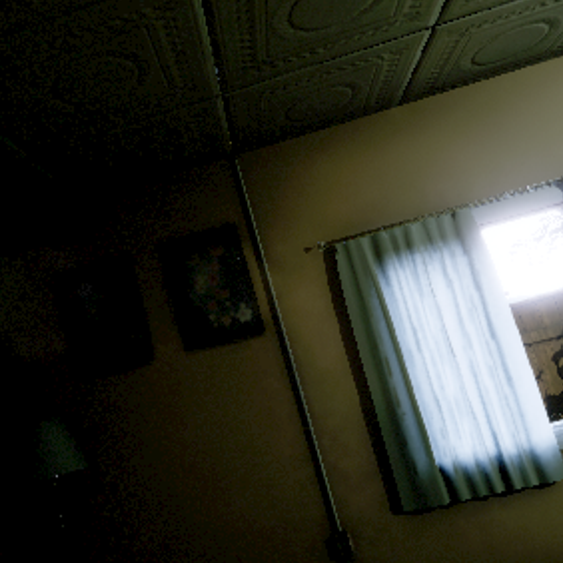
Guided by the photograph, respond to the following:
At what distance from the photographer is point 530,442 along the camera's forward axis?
3.75 meters

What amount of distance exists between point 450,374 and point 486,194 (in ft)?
3.45

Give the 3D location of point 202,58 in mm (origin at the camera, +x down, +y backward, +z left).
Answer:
(-936, -2701, 348)

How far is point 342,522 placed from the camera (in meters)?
3.72

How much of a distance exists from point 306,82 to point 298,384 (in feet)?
5.45

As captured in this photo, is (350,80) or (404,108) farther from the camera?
(404,108)

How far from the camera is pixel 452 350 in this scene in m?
3.80

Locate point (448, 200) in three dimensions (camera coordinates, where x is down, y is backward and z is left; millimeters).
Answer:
(-460, -3976, -911)

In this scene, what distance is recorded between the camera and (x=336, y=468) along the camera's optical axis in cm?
376

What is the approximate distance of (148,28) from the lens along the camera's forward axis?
7.70ft

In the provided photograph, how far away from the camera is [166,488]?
3722 mm

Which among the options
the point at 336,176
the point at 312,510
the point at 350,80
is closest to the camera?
the point at 350,80

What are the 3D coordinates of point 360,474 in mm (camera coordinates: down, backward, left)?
(1093, -3756, -409)

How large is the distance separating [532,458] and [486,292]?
35.9 inches

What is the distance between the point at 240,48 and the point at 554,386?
7.17 m

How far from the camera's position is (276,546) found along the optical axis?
12.1ft

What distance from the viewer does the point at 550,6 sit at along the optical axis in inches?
132

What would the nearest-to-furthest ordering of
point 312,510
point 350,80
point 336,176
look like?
point 350,80, point 312,510, point 336,176

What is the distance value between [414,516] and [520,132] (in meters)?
2.25

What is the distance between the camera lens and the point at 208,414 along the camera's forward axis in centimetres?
378

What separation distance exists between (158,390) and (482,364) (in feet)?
5.97

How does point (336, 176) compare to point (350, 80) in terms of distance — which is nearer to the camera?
point (350, 80)
